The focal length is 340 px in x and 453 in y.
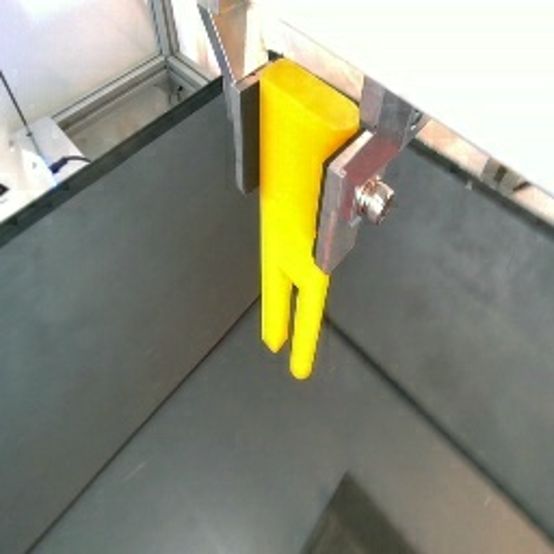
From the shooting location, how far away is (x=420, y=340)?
1.381 ft

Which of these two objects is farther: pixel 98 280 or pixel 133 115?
pixel 133 115

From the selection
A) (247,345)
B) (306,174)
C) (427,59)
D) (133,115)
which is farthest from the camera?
(133,115)

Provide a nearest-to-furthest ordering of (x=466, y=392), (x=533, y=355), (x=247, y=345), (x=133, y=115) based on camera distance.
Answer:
1. (x=533, y=355)
2. (x=466, y=392)
3. (x=247, y=345)
4. (x=133, y=115)

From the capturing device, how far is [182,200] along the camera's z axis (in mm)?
431

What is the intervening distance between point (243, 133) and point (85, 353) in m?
0.33

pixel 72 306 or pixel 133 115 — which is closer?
pixel 72 306

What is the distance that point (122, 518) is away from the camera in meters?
0.37

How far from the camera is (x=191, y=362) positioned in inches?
17.51

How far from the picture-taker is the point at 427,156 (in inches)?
16.62

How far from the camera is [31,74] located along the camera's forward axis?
0.73m

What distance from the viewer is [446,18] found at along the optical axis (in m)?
0.06

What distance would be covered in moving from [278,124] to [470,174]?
1.210ft

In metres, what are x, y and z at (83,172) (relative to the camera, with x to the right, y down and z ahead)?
(-0.230, -0.099, 0.412)

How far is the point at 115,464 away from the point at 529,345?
0.48 m

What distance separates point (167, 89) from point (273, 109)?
90.7 centimetres

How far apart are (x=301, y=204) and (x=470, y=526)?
0.38 metres

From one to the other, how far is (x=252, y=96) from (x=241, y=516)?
34.9 centimetres

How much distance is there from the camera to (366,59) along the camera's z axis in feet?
0.26

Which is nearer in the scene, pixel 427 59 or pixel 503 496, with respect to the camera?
pixel 427 59

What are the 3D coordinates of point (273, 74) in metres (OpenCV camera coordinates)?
(0.001, -0.059, 0.129)

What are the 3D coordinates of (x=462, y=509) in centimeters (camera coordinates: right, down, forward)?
(21.5, 19.4, 37.7)

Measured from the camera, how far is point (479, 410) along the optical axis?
0.39 m
